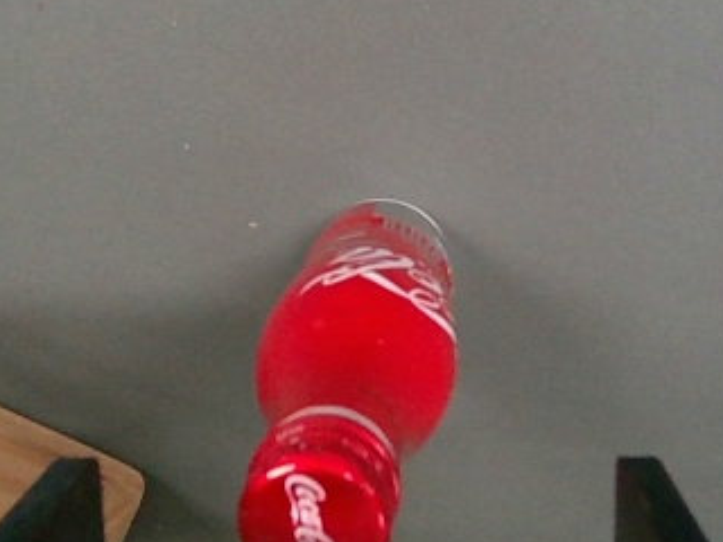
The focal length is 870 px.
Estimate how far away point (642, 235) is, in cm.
33.3
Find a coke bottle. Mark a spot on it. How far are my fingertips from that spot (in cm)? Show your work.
Where the fingertips would meet: at (348, 474), depth ≈ 15.5 cm
Coke bottle: at (355, 353), depth ≈ 21.0 cm
Forward = object depth − fingertip depth = 21.0 − 15.5 = 5.5 cm
Right of the fingertips ≈ -0.2 cm
Down from the fingertips ≈ -1.0 cm
Distance = √(forward² + right² + down²) = √(5.5² + (-0.2)² + (-1.0)²) = 5.6 cm
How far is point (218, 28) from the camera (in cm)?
32.3
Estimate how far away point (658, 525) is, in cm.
11.2
